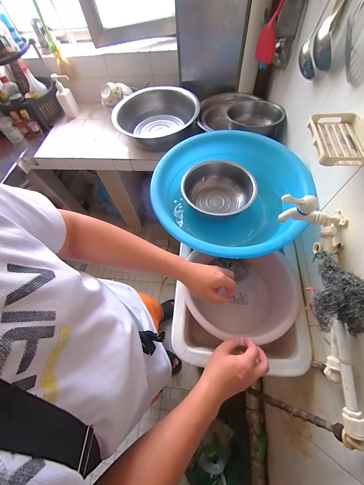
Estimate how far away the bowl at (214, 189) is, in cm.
61.5
